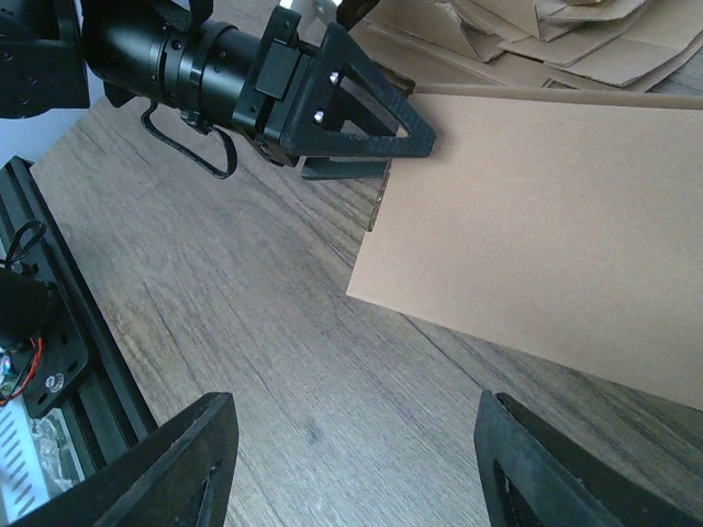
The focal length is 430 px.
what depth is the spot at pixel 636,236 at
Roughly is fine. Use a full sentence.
From the lens, the spot at pixel 636,236 is about 20 cm away.
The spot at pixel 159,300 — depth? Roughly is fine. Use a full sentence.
The distance between the lens and the spot at pixel 159,300 is 36 cm.
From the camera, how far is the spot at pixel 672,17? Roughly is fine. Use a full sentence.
Measured from the camera, the spot at pixel 672,17 is 27 cm away.
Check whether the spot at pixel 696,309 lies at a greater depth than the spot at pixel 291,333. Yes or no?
No.
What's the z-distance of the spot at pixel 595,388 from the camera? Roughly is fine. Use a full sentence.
As far as I can tell, the spot at pixel 595,388 is 22 cm from the camera.
